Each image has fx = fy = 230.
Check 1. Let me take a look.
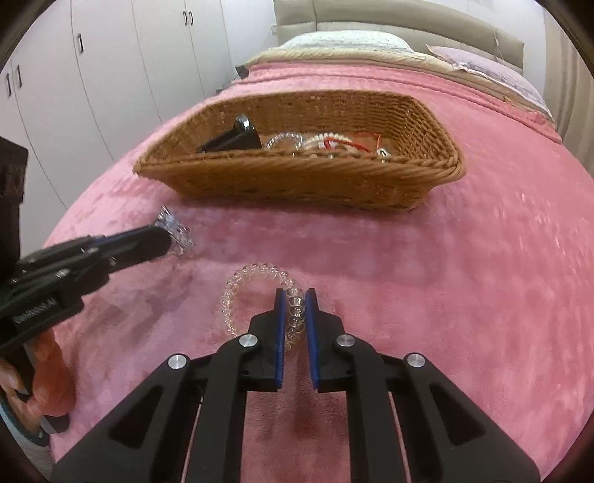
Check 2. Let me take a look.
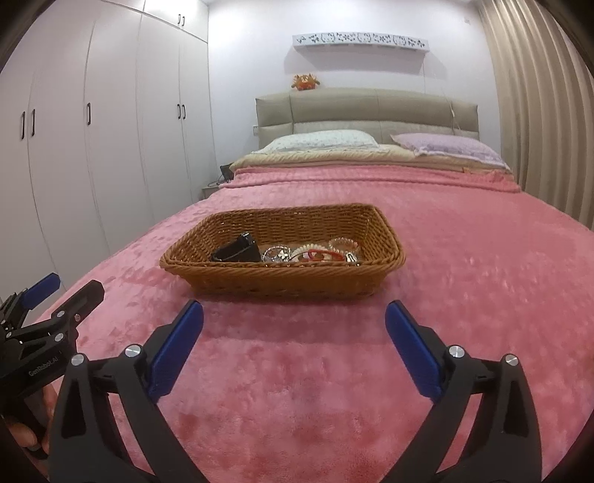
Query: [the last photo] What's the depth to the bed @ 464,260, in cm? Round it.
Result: around 29 cm
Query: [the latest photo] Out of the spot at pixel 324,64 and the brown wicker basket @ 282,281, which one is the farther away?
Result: the spot at pixel 324,64
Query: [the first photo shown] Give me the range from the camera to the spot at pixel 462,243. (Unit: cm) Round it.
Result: around 15 cm
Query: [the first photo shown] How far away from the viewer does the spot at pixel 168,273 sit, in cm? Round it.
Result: around 15 cm
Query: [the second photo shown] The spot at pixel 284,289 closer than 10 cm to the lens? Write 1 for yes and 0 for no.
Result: 0
